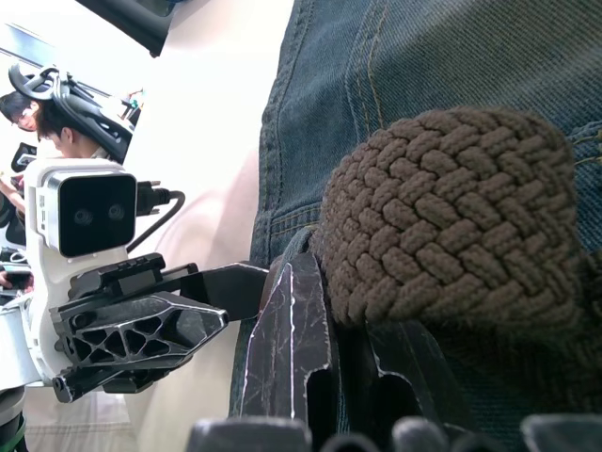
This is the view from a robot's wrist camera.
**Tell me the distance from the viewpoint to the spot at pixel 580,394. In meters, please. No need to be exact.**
0.07

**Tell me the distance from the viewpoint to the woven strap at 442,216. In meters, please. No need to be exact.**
0.06

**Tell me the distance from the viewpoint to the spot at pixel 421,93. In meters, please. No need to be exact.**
0.13

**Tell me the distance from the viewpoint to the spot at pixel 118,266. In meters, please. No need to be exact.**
0.17

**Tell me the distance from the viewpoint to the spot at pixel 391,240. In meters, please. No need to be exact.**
0.06

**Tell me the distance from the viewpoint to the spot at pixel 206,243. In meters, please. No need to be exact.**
0.26

